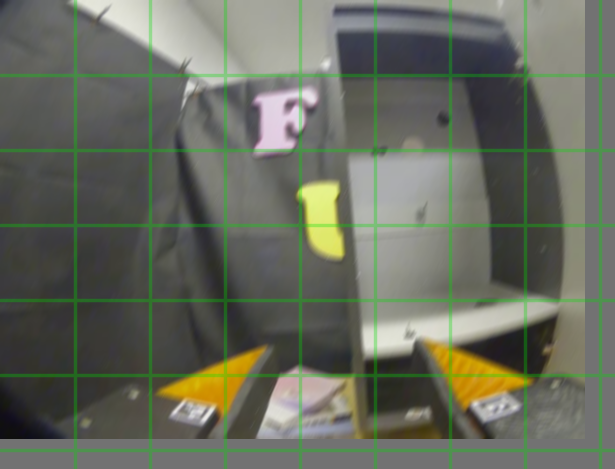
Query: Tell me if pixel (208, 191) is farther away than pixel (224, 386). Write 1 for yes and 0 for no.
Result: 1
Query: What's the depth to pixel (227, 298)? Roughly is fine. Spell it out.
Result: Eight hundred ninety-four millimetres.
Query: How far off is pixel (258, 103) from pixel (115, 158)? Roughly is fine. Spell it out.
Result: Six hundred twenty-one millimetres.
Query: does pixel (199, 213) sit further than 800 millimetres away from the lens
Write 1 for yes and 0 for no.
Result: 1
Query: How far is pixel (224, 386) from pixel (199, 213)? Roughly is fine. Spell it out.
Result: Nine hundred six millimetres.
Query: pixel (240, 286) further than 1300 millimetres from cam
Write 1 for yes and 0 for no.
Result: 0
